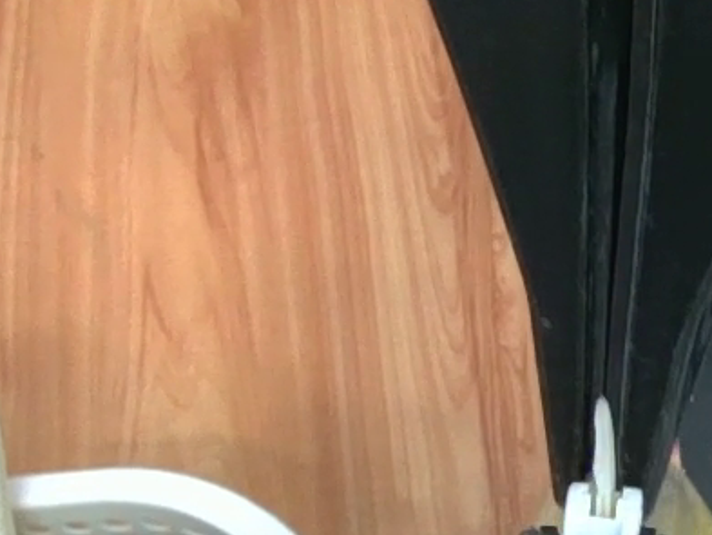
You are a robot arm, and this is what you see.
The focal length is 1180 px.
[request] please estimate depth for point (82, 262)
Measure in inches. Round it. Just the number.
[reply] 19
[request] please estimate depth for point (482, 486)
Measure in inches. Round it. Just the number.
[reply] 16
[request] please estimate depth for point (321, 490)
Measure in inches. Round it. Just the number.
[reply] 17
[request] please estimate depth for point (356, 401)
Measure in inches. Round it. Just the number.
[reply] 17
[request] please estimate depth for point (156, 133)
Measure in inches. Round it. Just the number.
[reply] 19
[request] please estimate depth for point (408, 329)
Measure in inches. Round it. Just the number.
[reply] 17
